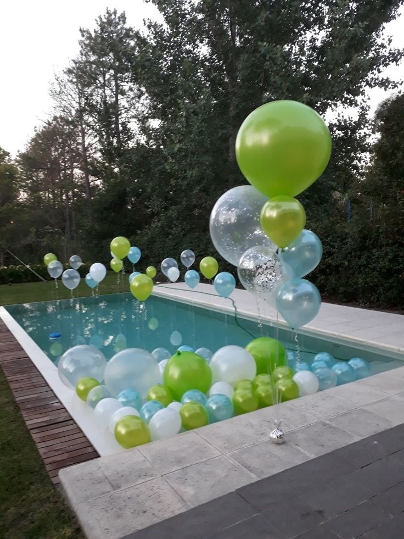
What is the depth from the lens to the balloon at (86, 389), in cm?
409.8
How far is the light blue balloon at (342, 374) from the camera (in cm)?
434.8
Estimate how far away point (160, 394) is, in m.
3.826
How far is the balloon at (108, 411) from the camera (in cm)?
356.2
